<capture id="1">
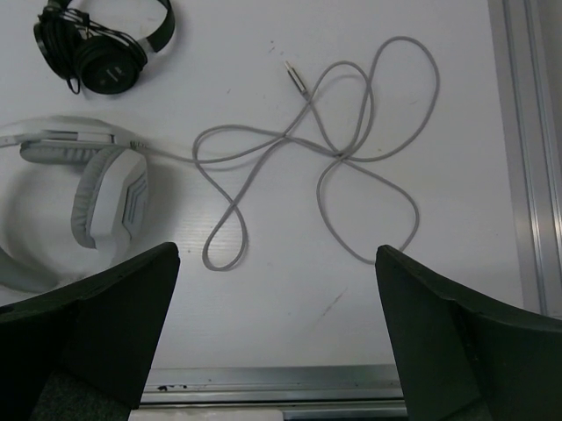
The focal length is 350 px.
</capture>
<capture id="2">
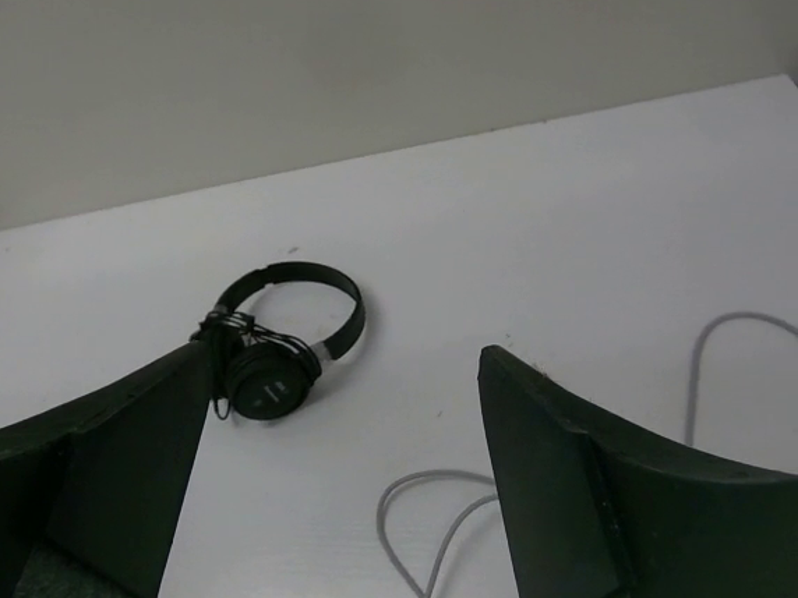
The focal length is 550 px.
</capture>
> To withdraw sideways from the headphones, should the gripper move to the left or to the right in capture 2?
Right
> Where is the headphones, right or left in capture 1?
Left
